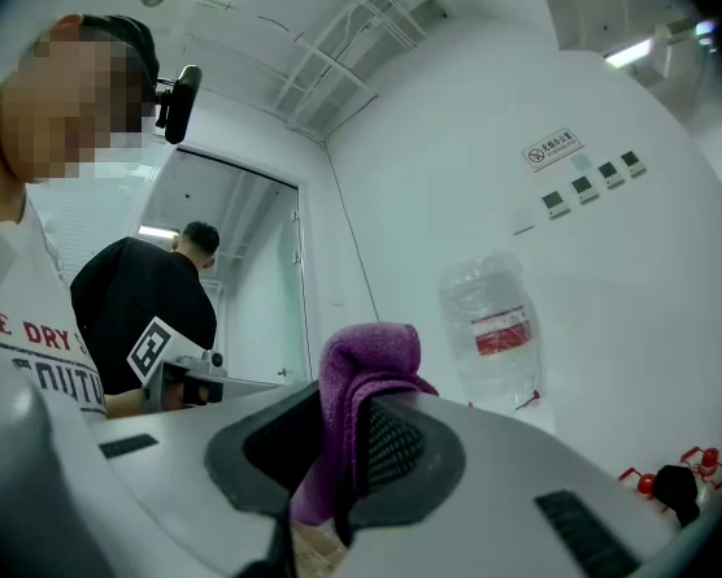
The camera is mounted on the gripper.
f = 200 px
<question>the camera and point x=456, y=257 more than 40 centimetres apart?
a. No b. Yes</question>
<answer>b</answer>
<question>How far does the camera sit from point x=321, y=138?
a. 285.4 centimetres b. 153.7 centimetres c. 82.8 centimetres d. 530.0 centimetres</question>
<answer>b</answer>
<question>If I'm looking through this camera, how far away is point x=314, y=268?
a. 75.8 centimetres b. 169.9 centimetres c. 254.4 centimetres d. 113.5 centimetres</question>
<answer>d</answer>
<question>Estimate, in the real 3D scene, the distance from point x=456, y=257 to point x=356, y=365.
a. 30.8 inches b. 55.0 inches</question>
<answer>a</answer>
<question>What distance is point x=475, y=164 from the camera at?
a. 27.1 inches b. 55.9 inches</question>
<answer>a</answer>
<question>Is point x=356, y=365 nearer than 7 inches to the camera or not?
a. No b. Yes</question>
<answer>b</answer>
